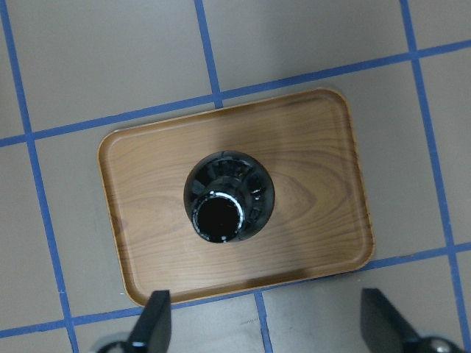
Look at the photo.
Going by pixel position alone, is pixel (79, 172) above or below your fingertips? Above
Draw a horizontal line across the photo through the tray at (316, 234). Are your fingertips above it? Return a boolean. False
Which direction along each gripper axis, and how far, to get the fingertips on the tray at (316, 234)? Right by 0.085 meters, down by 0.041 meters, forward by 0.258 meters
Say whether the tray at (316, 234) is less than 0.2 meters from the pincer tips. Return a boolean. False
